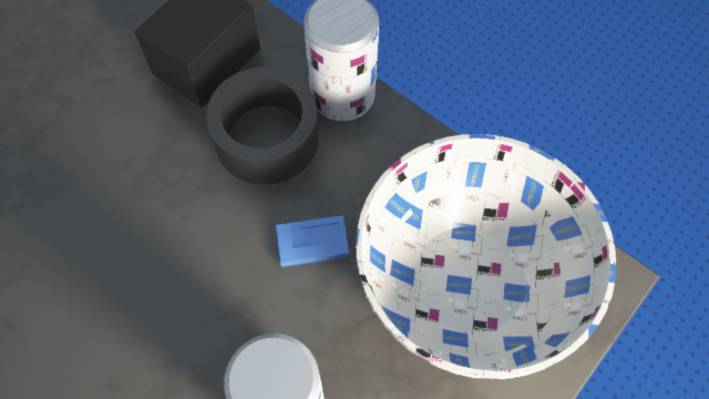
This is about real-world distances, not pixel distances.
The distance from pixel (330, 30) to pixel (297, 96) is 8.5 centimeters.
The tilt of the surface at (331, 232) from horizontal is 0 deg.
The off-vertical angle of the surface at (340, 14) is 90 deg.
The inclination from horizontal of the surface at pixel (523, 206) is 50 deg.
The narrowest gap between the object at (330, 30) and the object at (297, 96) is 0.6 centimeters.
